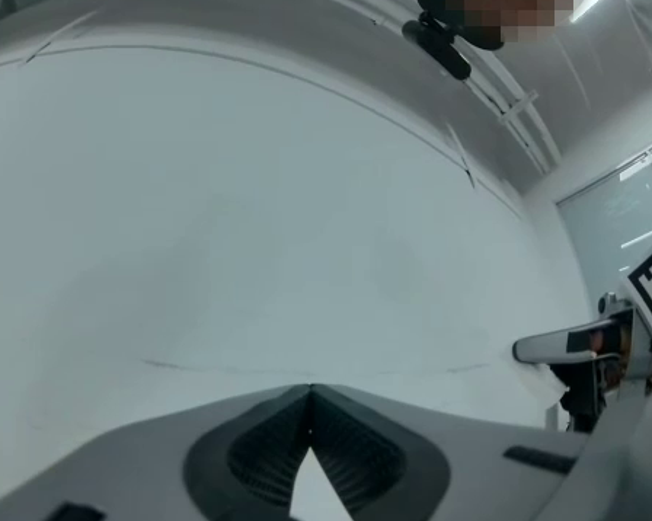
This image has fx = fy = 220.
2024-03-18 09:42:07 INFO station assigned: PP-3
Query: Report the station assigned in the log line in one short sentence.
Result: The assigned station is PP-3.
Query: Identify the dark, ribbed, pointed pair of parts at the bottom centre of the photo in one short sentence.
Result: They are the fingers of the gripper that the camera is mounted on.
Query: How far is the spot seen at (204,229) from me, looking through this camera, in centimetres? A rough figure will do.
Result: 39 cm
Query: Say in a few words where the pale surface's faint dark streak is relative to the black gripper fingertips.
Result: Above the fingertips in the image
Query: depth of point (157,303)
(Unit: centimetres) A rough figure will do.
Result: 31 cm
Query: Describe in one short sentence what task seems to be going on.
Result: No clear task is visible, as the closed gripper is just held over an empty white surface.
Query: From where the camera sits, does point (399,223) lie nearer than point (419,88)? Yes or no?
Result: Yes
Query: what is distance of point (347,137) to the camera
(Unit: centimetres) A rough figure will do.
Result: 72 cm
